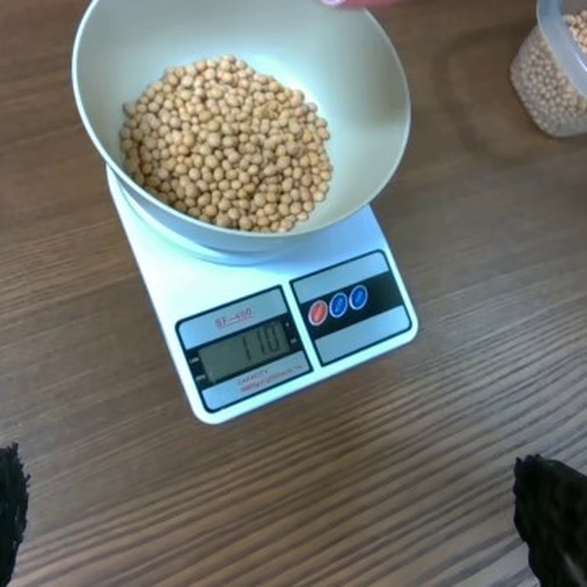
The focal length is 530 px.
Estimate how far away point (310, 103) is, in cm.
33.5
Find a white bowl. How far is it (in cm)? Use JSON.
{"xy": [320, 46], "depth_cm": 31.4}
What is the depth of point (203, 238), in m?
0.255
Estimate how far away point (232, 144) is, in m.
0.301
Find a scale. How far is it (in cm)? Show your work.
Location: (279, 317)
Opposite edges: (152, 301), (372, 216)
Span in the image = √((372 - 152)² + (301 - 216)²) = 236 px
True span ≈ 14.9 cm
Depth = focal length · true span / span in the image = 530 · 14.9 / 236 = 33.5 cm
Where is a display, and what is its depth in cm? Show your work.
Location: (237, 353)
Opposite edges: (205, 367), (286, 334)
Span in the image = √((286 - 205)² + (367 - 334)²) = 87 px
True span ≈ 5.2 cm
Depth = focal length · true span / span in the image = 530 · 5.2 / 87 = 31.7 cm
